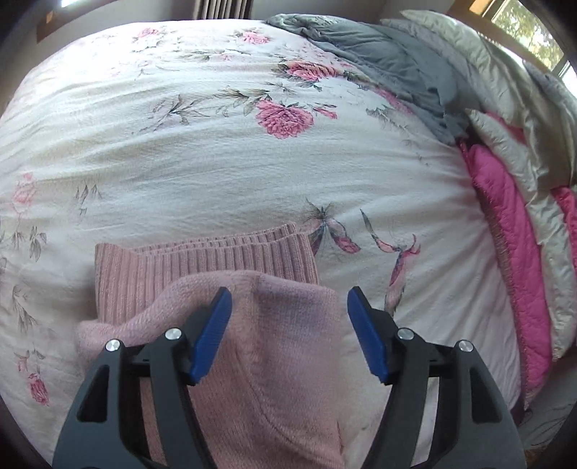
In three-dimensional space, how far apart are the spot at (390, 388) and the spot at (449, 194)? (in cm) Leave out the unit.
32.7
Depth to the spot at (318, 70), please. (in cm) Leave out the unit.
39.8
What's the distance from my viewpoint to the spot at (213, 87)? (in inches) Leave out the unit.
11.4
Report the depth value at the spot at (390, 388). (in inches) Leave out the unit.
7.7
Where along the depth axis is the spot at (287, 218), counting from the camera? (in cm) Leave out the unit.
22.8
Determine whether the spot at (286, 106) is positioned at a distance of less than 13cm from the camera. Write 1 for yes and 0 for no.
0
